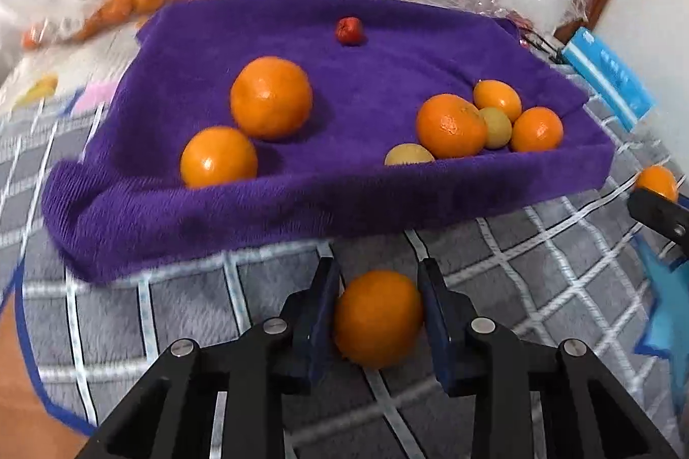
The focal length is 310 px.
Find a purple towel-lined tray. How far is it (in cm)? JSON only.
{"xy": [118, 211], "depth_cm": 7.6}
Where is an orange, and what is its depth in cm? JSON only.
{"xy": [378, 313], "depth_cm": 9.3}
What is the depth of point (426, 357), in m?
0.111
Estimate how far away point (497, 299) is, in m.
0.135
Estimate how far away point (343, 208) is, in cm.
11.9
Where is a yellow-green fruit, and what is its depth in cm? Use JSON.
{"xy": [403, 154], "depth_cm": 14.7}
